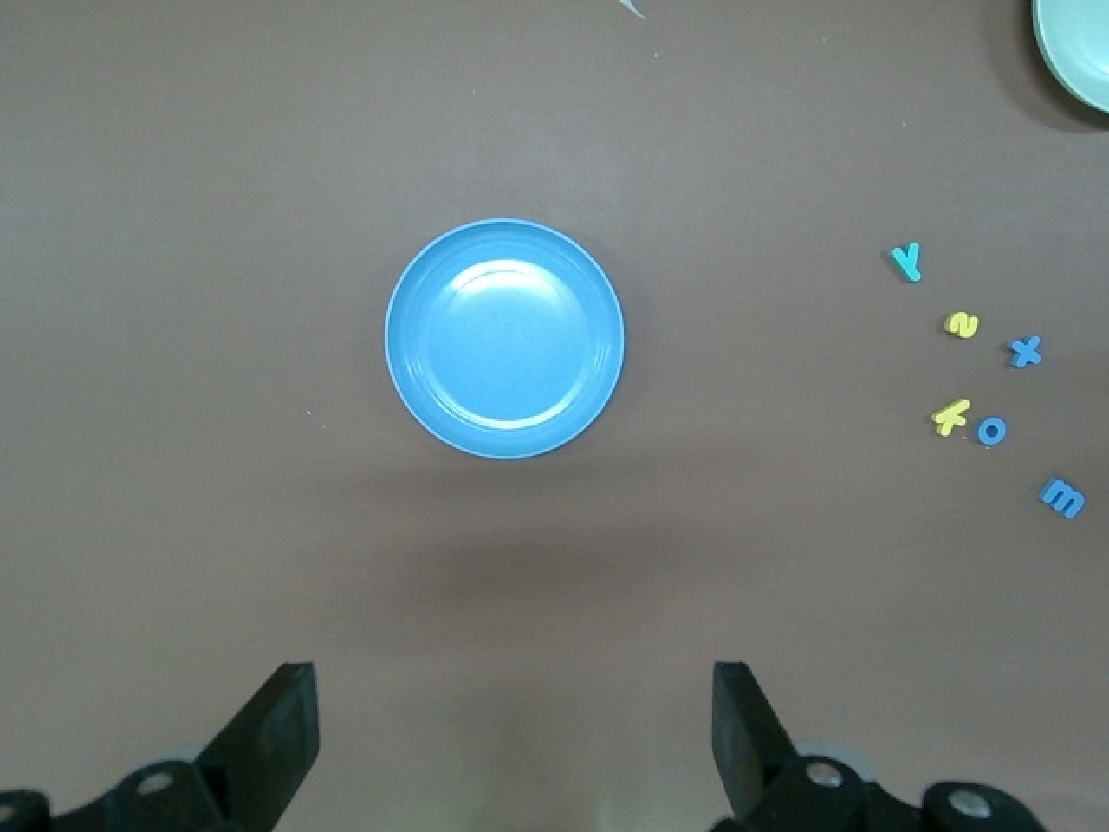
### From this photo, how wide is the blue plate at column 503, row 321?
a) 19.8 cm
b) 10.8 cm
a

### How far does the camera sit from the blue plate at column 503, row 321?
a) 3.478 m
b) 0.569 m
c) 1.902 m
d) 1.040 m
b

